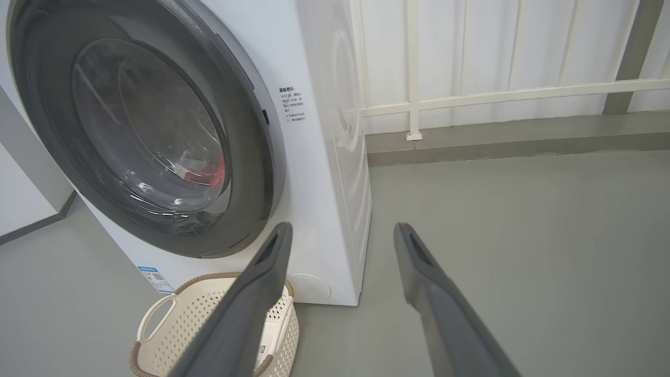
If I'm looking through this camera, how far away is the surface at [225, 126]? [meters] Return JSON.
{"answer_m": 0.361}
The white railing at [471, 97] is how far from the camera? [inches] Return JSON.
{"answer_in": 45.1}
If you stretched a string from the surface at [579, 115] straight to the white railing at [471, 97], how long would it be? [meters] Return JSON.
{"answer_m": 0.521}
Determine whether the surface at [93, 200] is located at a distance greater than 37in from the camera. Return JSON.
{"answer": false}
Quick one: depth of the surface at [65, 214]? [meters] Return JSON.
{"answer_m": 1.529}
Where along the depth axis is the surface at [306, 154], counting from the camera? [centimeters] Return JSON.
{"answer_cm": 39.5}
